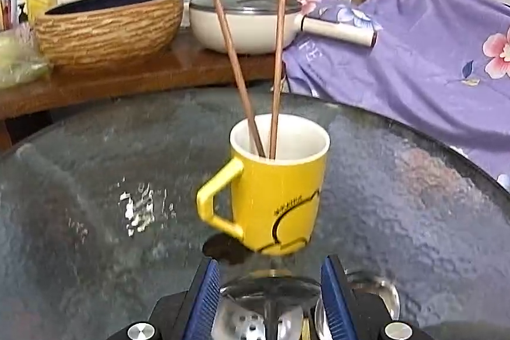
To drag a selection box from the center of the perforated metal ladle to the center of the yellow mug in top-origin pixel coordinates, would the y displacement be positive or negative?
Negative.

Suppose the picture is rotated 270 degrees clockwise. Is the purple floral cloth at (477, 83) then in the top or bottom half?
Top.

